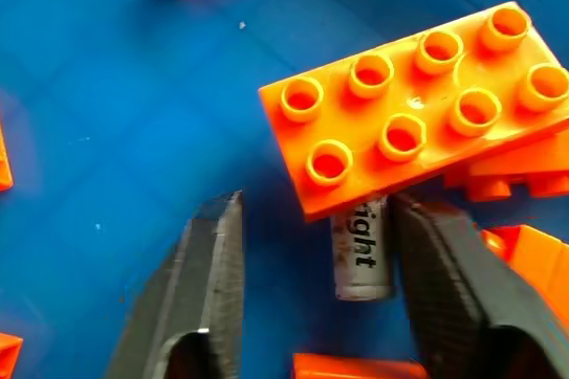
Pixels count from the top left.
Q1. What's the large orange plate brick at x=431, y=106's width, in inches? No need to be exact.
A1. about 1 in

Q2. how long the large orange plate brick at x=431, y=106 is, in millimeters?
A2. about 60 mm

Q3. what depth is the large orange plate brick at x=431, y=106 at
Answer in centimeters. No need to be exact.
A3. about 8 cm

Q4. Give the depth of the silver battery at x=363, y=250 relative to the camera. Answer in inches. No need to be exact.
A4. about 3 in

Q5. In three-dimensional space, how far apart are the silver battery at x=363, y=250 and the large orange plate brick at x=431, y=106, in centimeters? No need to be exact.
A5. about 3 cm

